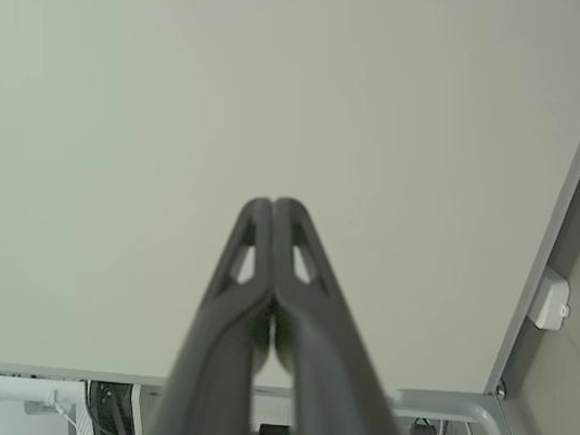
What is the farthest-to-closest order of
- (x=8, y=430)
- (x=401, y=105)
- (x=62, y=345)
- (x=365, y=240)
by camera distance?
(x=8, y=430), (x=62, y=345), (x=365, y=240), (x=401, y=105)

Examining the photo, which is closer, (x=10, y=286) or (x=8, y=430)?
(x=10, y=286)

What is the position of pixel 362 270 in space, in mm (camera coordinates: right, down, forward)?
(118, 87, 884)

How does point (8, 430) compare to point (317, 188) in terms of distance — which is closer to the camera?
point (317, 188)

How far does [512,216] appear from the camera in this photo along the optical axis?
829 mm

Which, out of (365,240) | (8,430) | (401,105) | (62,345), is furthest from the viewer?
(8,430)

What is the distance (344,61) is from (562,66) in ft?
0.96

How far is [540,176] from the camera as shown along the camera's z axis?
0.79 meters

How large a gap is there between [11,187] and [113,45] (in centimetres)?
28.6

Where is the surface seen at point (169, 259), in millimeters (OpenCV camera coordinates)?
(-198, 69, 870)

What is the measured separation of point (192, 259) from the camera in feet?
2.85

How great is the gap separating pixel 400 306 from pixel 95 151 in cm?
55.8

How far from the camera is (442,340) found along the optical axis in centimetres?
96.9

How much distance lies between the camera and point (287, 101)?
727mm

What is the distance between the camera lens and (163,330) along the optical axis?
0.95 metres

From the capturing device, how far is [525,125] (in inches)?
29.41

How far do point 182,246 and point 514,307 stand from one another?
1.884ft

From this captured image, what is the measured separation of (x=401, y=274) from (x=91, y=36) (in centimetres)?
59.4

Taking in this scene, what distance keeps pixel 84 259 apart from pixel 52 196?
0.12 meters

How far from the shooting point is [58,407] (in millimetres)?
1329

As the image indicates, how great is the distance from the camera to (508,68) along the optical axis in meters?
0.70

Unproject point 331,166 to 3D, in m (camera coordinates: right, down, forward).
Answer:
(0.059, -0.075, 0.781)

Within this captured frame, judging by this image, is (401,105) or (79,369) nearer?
(401,105)
